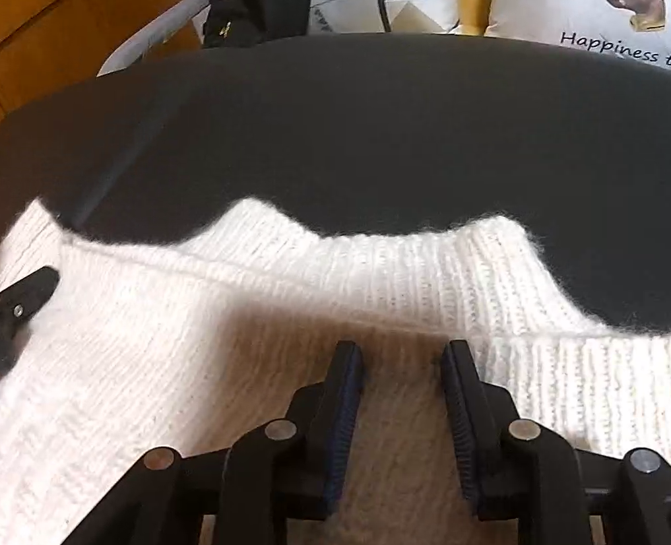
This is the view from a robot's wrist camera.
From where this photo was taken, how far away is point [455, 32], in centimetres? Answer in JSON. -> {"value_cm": 60.0}
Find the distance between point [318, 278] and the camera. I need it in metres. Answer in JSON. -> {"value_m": 0.150}
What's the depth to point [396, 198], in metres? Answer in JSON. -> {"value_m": 0.172}
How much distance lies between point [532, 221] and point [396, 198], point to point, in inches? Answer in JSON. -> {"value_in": 2.3}
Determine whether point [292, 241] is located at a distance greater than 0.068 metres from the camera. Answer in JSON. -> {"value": true}
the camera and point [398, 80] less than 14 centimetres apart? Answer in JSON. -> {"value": false}
